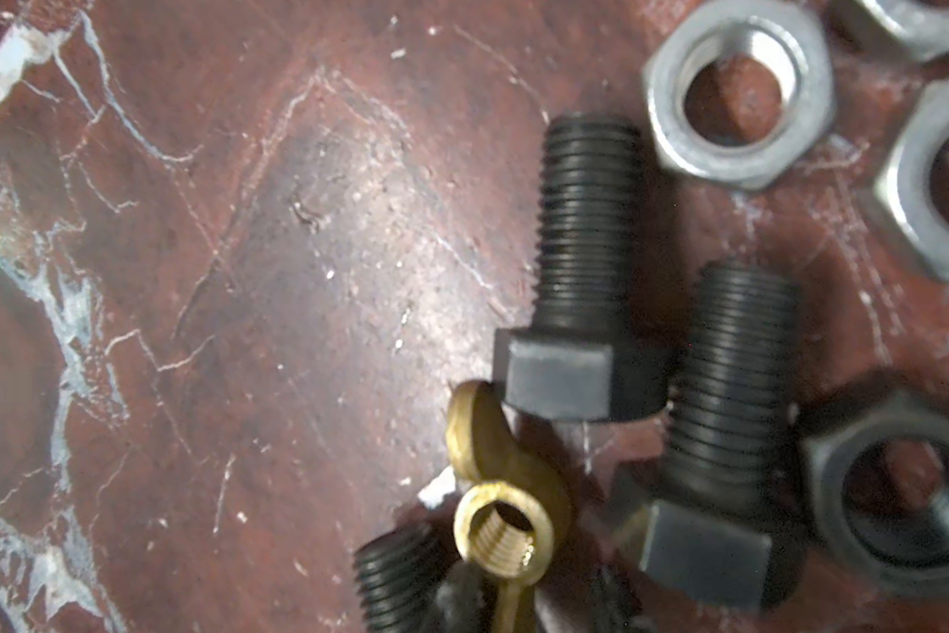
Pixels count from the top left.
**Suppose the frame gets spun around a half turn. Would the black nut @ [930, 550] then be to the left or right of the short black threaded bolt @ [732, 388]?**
left

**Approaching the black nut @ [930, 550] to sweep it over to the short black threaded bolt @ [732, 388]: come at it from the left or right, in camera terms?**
right

